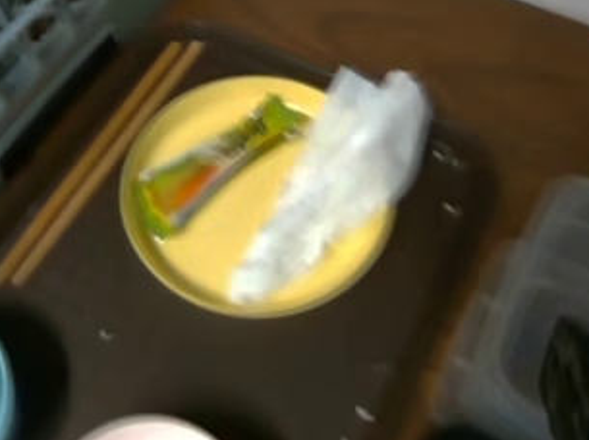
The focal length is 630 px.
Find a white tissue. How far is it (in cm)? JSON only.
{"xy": [354, 172], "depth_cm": 42.8}
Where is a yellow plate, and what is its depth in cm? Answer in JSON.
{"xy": [190, 259], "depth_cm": 42.9}
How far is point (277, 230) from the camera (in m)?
0.414
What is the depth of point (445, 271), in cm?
41.5
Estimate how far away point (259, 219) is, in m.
0.442
